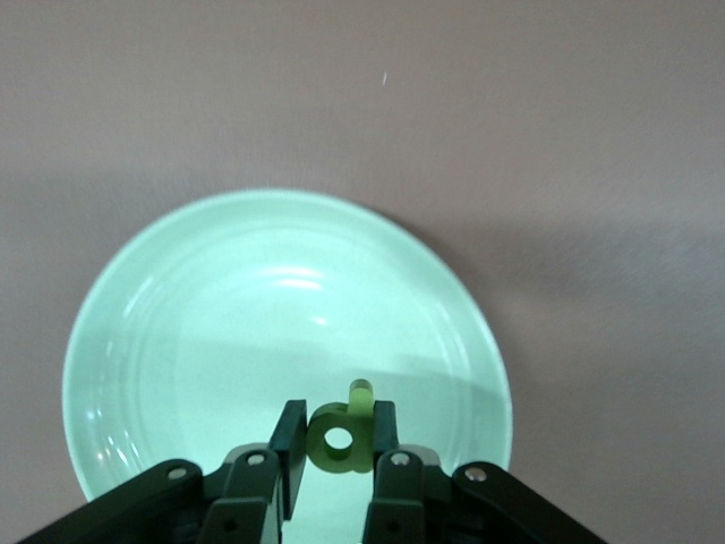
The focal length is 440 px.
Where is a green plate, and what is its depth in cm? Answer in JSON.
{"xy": [253, 300], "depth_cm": 20.8}
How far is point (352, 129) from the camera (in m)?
0.200
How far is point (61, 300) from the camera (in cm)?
22.5
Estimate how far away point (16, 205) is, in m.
0.223
